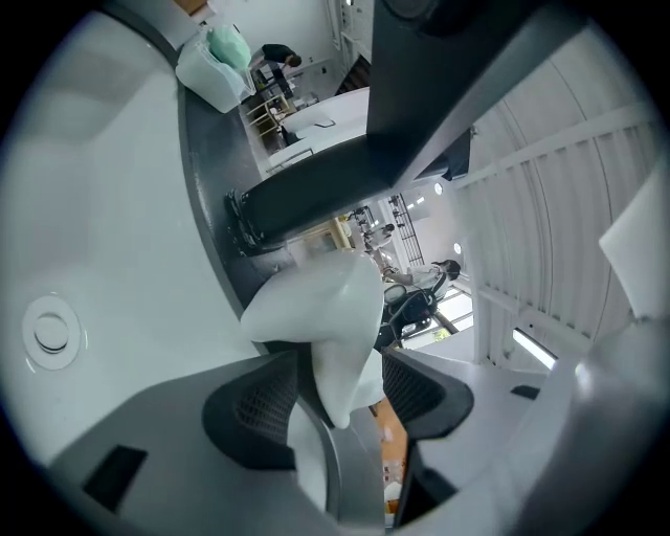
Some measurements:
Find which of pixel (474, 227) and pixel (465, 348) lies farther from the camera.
Pixel (465, 348) is the farther one.
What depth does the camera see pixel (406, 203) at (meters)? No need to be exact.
7.0 metres or so.
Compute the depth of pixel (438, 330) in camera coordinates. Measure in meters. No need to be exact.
Depth: 4.6 metres.
